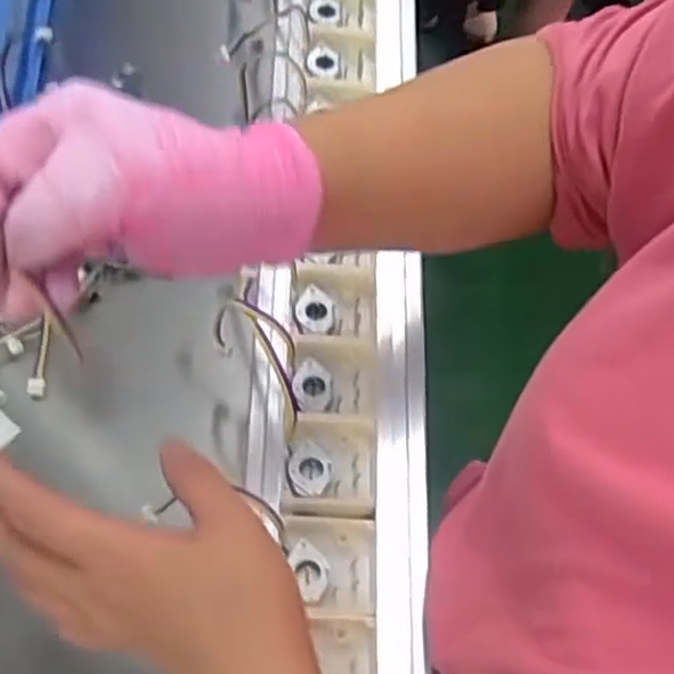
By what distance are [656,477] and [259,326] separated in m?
0.253

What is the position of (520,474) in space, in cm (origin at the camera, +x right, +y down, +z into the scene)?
(7.4, 5.8, 30.1)

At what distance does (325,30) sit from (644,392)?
0.420 metres

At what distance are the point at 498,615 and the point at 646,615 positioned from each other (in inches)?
3.32

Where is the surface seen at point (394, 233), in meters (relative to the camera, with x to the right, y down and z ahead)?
(0.027, -0.044, 0.372)

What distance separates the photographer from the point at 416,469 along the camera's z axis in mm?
546

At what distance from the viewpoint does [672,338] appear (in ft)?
0.833

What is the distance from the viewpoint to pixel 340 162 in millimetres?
342

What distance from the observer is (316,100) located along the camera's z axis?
554 mm

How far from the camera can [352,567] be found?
0.383m

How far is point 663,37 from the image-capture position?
1.007 feet

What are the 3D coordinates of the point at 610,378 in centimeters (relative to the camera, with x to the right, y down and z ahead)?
(9.6, 1.7, 27.1)

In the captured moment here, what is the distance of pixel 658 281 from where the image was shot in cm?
27.1

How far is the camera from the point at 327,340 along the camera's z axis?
0.453m

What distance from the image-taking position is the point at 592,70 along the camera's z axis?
0.348 m
